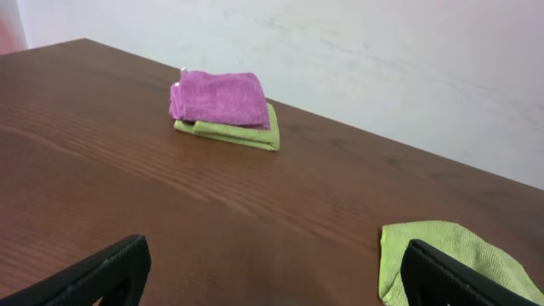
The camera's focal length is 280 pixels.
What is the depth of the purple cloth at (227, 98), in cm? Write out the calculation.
Real size ≈ 15.1 cm
Edges: (171, 94), (265, 101)
Apparent size = √((265 − 171)² + (101 − 94)²) = 94 px
Depth = focal length × real size / apparent size = 280 × 15.1 / 94 = 45.0 cm
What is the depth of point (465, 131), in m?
0.60
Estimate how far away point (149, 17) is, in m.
0.63
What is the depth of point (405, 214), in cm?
40.6
